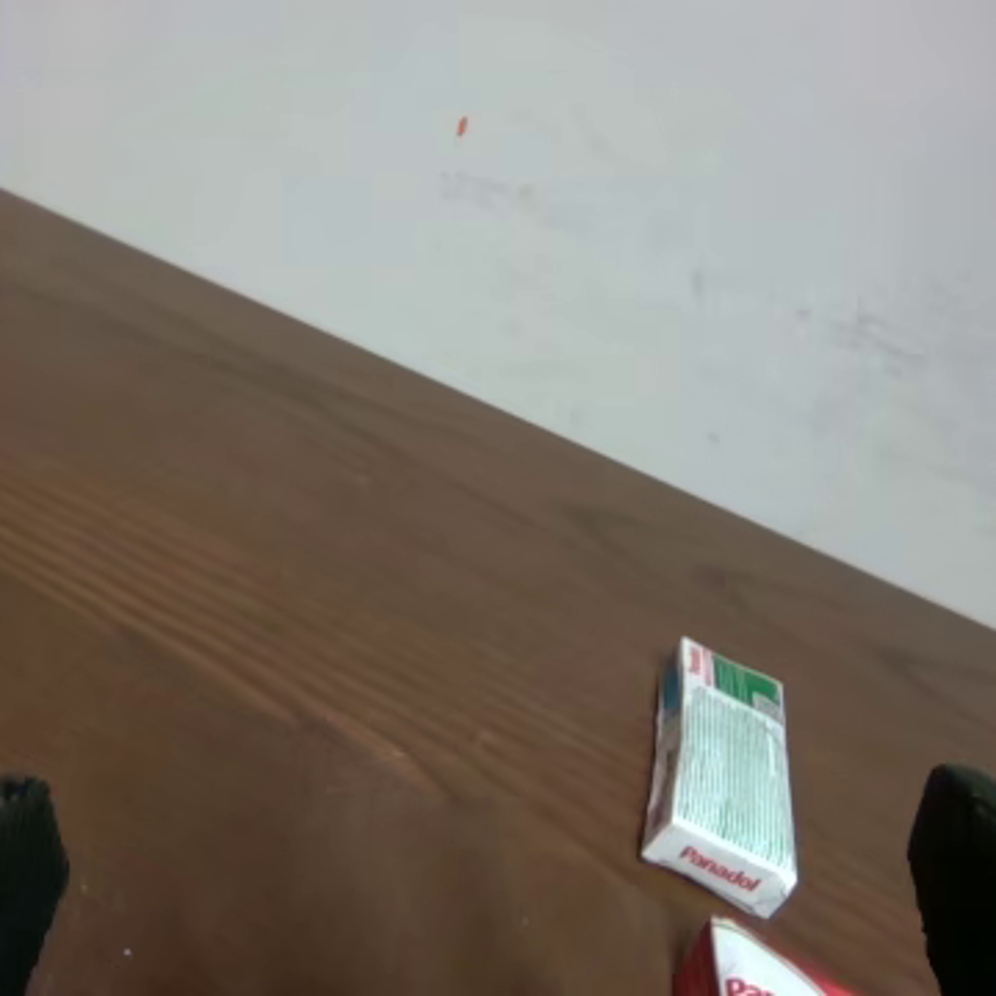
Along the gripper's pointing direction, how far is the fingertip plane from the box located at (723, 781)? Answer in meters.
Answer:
0.184 meters.
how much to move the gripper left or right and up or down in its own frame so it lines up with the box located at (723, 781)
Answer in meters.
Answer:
0.097 meters to the right, then 0.169 meters down.
